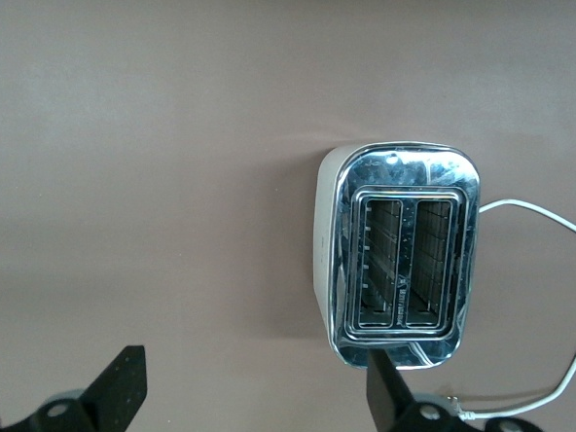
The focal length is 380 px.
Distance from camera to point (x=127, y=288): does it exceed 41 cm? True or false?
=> true
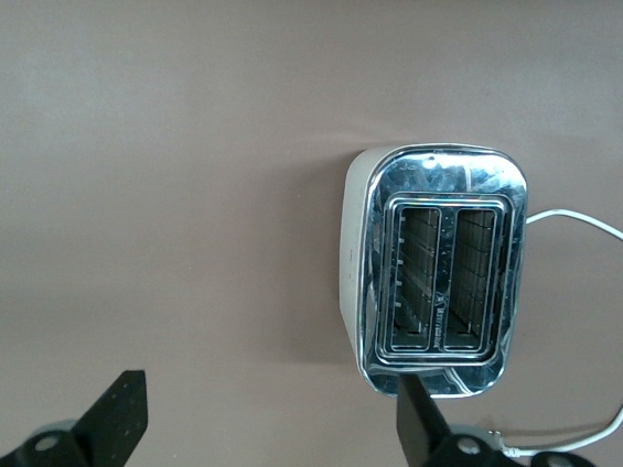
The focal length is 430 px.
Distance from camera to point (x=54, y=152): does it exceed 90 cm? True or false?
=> false
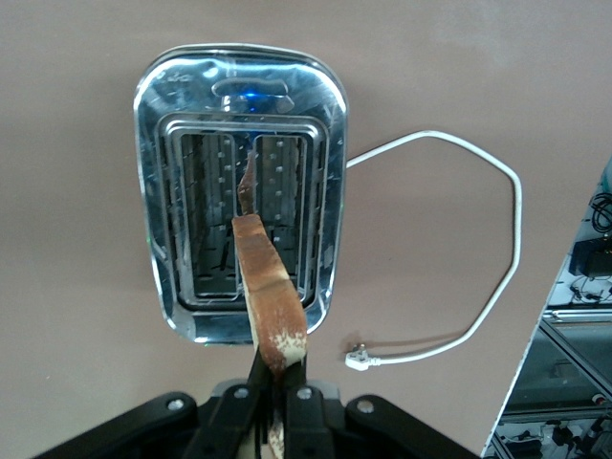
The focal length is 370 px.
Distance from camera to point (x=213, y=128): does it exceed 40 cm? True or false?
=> false
